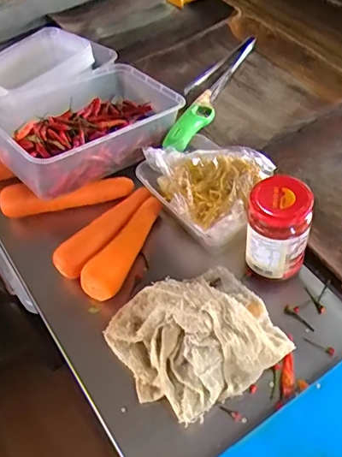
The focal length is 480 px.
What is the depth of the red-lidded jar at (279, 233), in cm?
54.6
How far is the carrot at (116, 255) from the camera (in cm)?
60.3
